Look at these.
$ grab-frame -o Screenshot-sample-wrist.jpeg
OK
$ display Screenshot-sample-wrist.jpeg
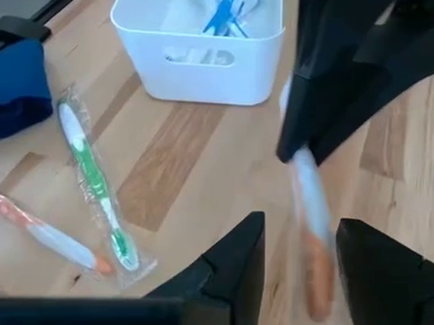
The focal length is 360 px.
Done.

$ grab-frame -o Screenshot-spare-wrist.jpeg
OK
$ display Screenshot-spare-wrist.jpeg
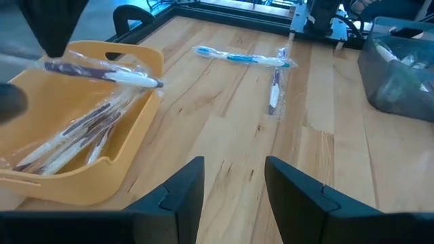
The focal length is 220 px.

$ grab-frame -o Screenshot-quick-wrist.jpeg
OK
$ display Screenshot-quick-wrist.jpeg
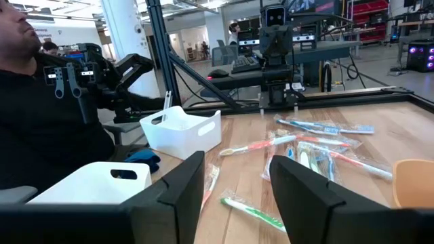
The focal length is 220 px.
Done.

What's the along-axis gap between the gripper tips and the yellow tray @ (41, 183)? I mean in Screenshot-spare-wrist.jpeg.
4.9 centimetres

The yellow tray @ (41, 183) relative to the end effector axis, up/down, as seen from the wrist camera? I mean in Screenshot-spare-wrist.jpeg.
down 4.8 centimetres

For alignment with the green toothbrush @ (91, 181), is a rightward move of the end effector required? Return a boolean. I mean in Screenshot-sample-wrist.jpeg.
false

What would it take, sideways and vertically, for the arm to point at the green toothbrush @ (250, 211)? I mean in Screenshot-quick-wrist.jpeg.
right 3.7 centimetres and down 17.3 centimetres

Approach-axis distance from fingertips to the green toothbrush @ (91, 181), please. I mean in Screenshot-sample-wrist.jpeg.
16.4 centimetres

